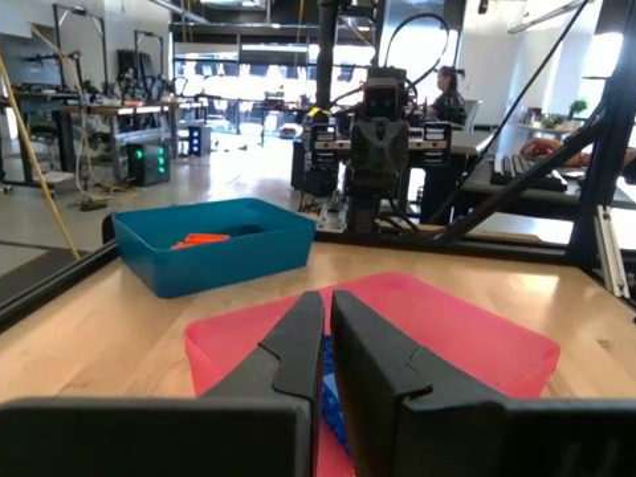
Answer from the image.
Would you say the surface at 570,92 is behind the surface at 480,350, depth-wise, from the camera's view?
Answer:
Yes.
Would you say the surface at 588,284 is behind the surface at 92,94, depth-wise, from the camera's view?
Answer:
No.
Would you say the surface at 143,158 is behind the surface at 82,94, depth-wise, from the camera's view?
Answer:
Yes.
Kindly provide the distance between the surface at 82,94 and the surface at 143,158. Give it in cm. No need to be exact. Write numbers in words.
Answer:
Eighty-seven centimetres.
What's the depth to the surface at 183,278 in cm? No need to be exact. Write numbers in words.
Answer:
Fifty-one centimetres.
Estimate the distance that separates the surface at 92,94 and the surface at 480,350. Give it in cm. No need to be exact. Write numbers in words.
Answer:
Four hundred eighty-one centimetres.
